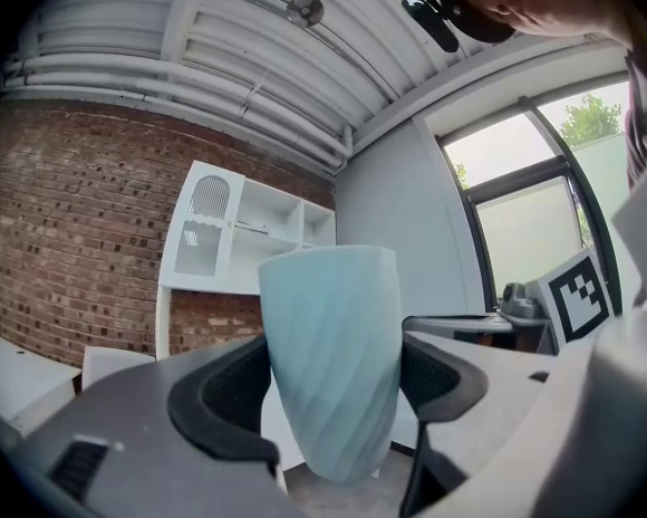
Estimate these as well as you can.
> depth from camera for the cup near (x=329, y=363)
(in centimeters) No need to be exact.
6 cm.
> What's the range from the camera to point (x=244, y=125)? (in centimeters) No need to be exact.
109 cm.
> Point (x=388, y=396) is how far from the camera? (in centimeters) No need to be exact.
6 cm.
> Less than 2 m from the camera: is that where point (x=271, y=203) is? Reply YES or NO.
YES.
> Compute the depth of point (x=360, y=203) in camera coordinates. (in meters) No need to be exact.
1.52 m.
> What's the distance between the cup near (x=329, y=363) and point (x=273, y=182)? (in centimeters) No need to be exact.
155 cm.
